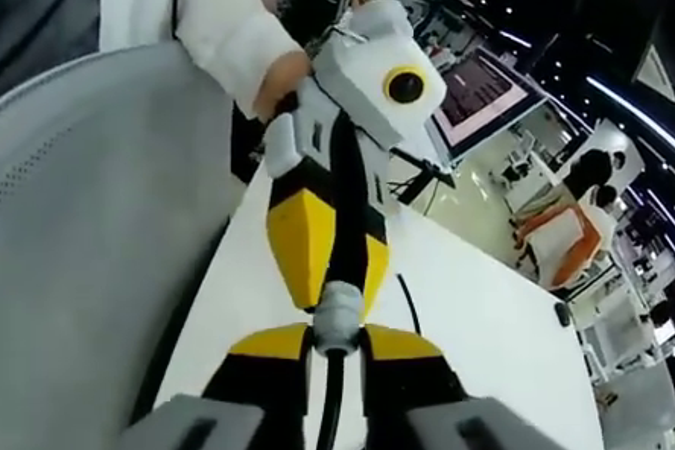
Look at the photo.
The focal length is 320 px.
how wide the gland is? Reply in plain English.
19 mm or so.
